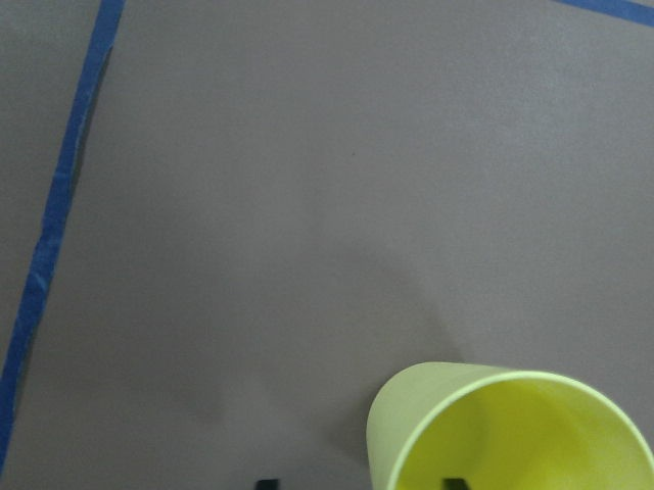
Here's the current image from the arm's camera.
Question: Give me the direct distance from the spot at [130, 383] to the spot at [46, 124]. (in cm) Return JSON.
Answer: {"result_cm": 11.4}

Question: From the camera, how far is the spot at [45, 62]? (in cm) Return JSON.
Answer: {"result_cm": 20.1}

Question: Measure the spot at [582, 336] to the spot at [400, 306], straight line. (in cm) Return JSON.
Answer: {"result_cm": 8.5}

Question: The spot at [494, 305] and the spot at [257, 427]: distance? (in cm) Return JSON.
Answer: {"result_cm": 11.5}

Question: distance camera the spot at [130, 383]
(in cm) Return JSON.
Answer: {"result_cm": 19.4}

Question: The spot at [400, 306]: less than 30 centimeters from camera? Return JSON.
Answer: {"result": true}

